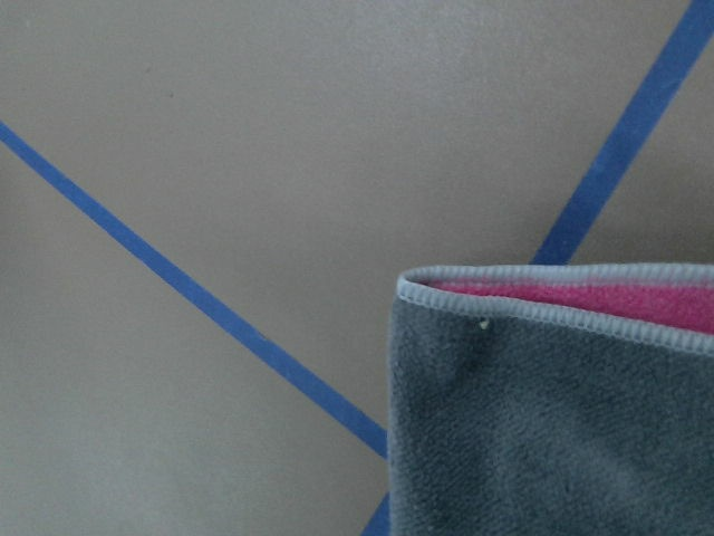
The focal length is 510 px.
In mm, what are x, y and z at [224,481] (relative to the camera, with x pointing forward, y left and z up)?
(236, 61, -99)

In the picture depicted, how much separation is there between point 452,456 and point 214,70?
0.19 metres

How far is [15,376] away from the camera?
12.12 inches

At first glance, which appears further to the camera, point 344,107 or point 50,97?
point 50,97

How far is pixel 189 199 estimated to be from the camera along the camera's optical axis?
0.24 m

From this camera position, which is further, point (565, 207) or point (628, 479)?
point (565, 207)

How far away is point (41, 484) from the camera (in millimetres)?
298

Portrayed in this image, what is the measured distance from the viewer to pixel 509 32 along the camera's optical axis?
17.5cm

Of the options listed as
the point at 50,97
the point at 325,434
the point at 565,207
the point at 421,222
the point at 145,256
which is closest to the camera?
the point at 565,207

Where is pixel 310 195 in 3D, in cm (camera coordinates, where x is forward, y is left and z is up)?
(21.2, 1.9, 2.9)

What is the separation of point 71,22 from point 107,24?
3.0 cm

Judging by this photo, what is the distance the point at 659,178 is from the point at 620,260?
0.089 feet

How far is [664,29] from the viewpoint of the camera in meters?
0.15

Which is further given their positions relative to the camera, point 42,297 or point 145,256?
point 42,297

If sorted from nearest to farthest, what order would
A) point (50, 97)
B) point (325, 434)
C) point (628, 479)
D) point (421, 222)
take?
point (628, 479)
point (421, 222)
point (325, 434)
point (50, 97)

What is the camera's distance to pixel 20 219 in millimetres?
303

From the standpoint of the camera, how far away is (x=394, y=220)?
7.70 inches

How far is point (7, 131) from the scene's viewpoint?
12.12 inches

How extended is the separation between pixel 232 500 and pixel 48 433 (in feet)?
0.44

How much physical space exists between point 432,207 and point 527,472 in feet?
0.31

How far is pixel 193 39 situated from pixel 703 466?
254mm

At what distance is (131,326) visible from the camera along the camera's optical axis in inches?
10.30

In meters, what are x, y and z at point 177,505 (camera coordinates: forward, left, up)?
(0.250, 0.087, -0.116)
